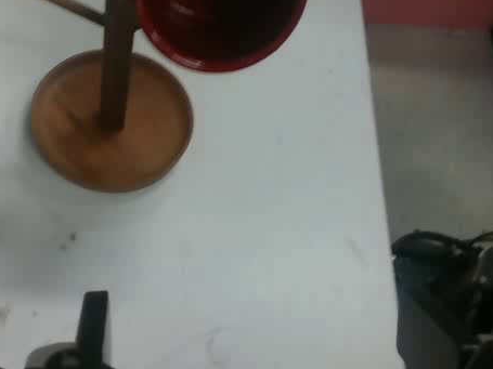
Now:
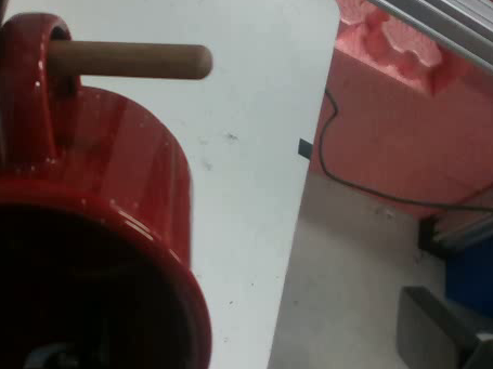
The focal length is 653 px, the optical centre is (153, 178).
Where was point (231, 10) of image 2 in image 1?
out of view
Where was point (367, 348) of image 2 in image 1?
[478, 151]
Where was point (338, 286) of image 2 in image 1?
[433, 108]
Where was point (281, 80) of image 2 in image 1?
out of view
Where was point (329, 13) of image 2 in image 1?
out of view
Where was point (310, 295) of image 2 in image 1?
[410, 124]
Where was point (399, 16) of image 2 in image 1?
out of view
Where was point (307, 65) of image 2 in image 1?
out of view
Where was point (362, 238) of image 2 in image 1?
[441, 63]
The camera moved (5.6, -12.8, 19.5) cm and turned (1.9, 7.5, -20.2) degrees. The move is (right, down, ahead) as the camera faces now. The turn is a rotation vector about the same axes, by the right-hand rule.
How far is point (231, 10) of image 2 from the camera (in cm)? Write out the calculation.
In image 1: out of view, so can't triangulate
Depth by eye ≈ 63.6 cm
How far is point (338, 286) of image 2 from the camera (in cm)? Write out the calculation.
In image 1: (433, 108)
Lens distortion: small
Corrected for the turn = (433, 108) rotated by (-1.9, -7.5, 20.2) degrees = (341, 214)
Disparity in y = 214 - 286 = -72 px
Pixels from centre = 214 - 178 = 36 px
Depth = (focal length * move down - pixels from centre * move ahead) / disparity = (653 * (-12.8) - 36 * 19.5) / (-72) = (-8358.4 - 702) / (-72) = -9060.4 / (-72) = 125.8 cm
